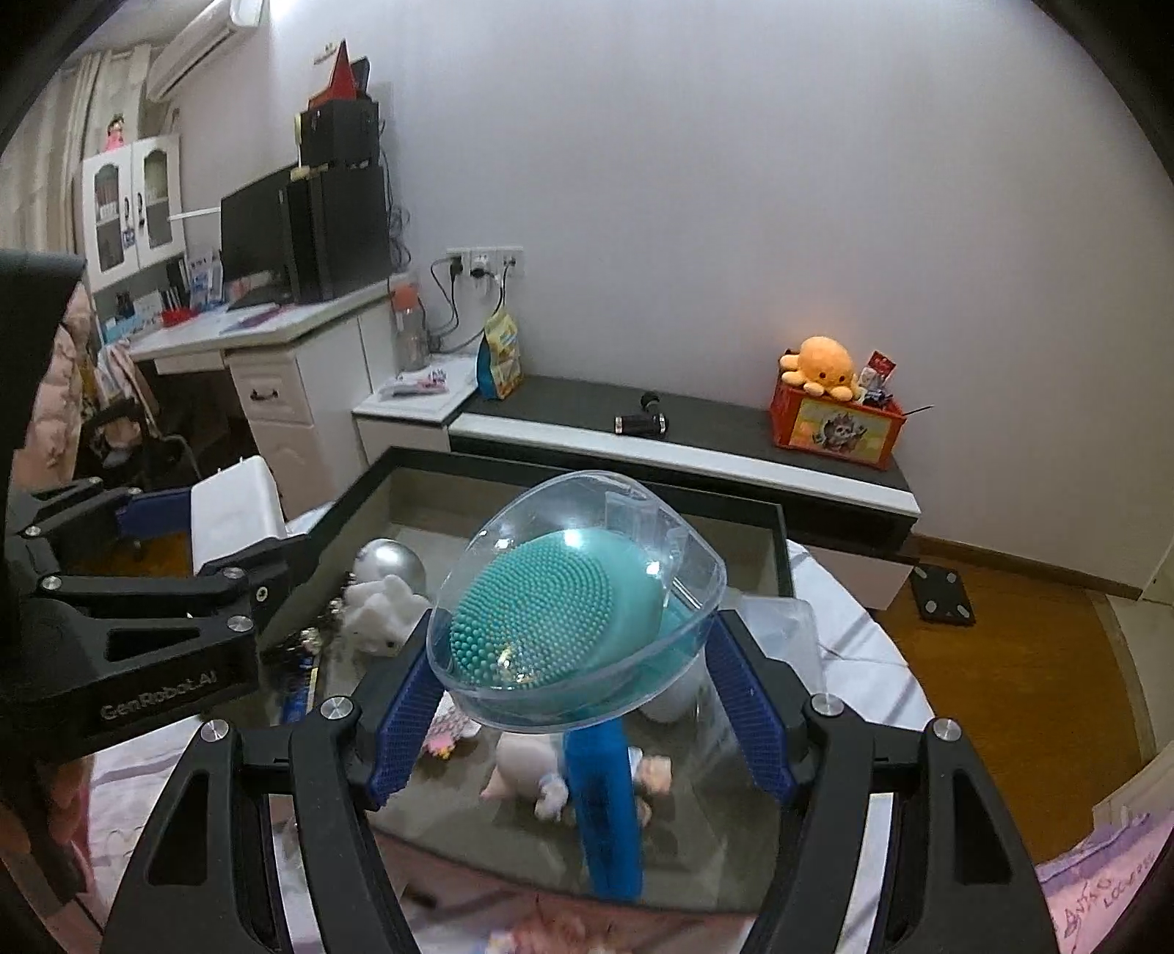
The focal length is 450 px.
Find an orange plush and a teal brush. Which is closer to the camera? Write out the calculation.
Orange plush: pixel (821, 369), depth ≈ 89.2 cm
Teal brush: pixel (572, 601), depth ≈ 9.7 cm
Comparison: 9.7 < 89.2
Closer: teal brush
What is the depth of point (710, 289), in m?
1.036
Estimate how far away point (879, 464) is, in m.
0.963
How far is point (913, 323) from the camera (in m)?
0.896
